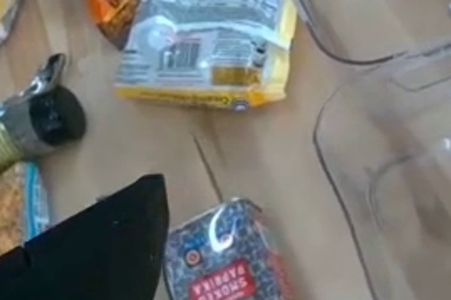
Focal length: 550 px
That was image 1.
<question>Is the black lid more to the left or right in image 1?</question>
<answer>left</answer>
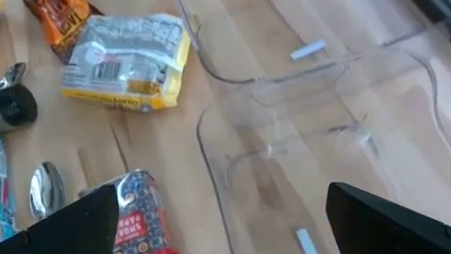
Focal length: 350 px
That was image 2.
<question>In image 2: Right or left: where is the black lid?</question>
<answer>left</answer>
